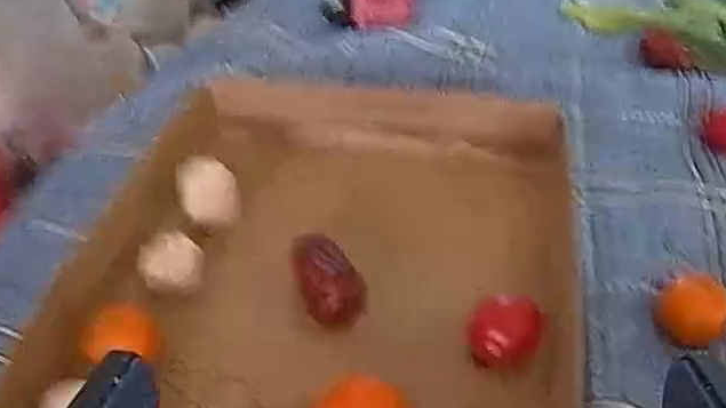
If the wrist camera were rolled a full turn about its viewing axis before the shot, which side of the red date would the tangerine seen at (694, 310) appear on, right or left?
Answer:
Right.
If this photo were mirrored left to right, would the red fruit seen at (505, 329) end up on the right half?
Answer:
No.
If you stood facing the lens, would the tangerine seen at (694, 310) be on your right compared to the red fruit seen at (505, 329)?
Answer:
No.
